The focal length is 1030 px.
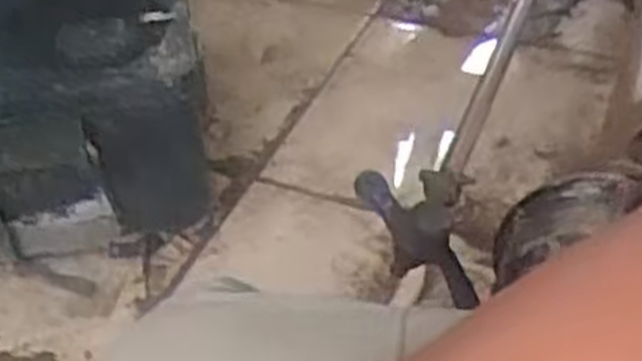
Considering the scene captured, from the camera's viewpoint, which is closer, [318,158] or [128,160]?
[128,160]

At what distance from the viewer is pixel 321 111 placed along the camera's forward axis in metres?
1.317

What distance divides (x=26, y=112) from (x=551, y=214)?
50.4 cm

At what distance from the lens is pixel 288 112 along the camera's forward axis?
1.338 m

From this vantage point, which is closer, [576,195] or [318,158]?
[576,195]

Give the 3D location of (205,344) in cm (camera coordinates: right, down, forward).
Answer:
(-4.2, 6.0, 37.6)

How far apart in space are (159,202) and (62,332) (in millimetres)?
177

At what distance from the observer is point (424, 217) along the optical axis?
916 millimetres

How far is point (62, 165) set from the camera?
105.5 cm

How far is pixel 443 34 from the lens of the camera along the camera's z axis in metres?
1.479

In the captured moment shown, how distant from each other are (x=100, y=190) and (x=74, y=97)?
140 millimetres

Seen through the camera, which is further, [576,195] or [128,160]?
[128,160]

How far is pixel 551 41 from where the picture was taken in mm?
1414

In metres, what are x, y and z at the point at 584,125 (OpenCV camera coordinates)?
(0.325, -0.068, 1.288)

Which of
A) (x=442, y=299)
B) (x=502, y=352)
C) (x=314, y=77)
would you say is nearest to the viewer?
(x=502, y=352)

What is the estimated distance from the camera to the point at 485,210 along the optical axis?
3.901 ft

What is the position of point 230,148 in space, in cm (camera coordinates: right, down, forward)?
(-11.2, -3.9, 127.7)

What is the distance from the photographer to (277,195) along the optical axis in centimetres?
121.0

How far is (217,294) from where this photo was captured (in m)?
0.398

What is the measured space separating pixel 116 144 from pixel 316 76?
41.6 cm

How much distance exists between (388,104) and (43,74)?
570mm

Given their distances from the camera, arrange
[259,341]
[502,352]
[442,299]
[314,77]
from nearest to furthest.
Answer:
[502,352] < [259,341] < [442,299] < [314,77]

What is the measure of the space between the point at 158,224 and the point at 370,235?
24.0 centimetres
